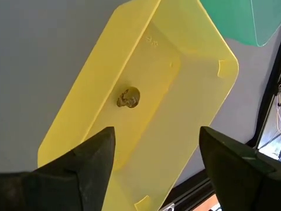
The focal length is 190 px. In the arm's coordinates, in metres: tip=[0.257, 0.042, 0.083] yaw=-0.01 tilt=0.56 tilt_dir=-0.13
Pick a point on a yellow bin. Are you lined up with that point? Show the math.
Yellow bin: pixel (147, 100)
Spot straight below the gripper: (99, 90)
Offset right in the picture ≈ 0.056 m
Offset up in the picture ≈ -0.023 m
Picture right, in the arm's axes = (cos(yaw), sin(yaw)) = (cos(-0.01), sin(-0.01)) = (1.000, -0.010)
Picture up, in the arm's axes = (-sin(yaw), cos(yaw)) = (0.010, 1.000)
Move = offset right × picture right + offset up × picture up = 0.056 × (1.000, -0.010) + (-0.023) × (0.010, 1.000) = (0.056, -0.024) m
New position = tip + move = (0.257, 0.042) + (0.056, -0.024) = (0.313, 0.018) m
Distance to move = √(0.056² + (-0.024)²) = 0.061 m
Lined up (within 0.02 m)? 0.061 ≥ 0.02, so no
